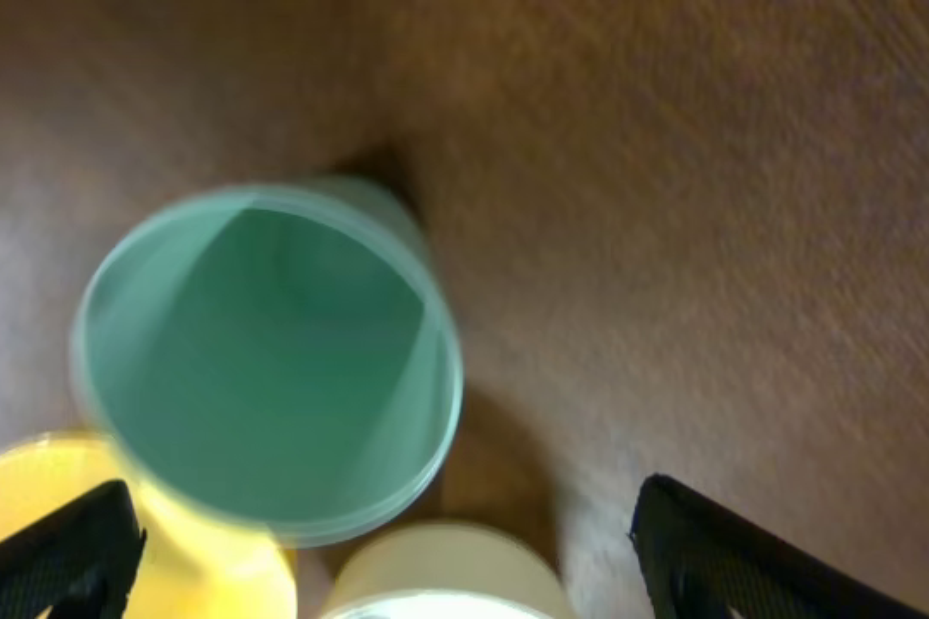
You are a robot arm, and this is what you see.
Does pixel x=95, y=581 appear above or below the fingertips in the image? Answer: below
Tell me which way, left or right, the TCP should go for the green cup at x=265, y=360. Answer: left
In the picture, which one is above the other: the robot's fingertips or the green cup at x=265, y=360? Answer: the green cup at x=265, y=360
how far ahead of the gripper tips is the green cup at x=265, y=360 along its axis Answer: 69 millimetres
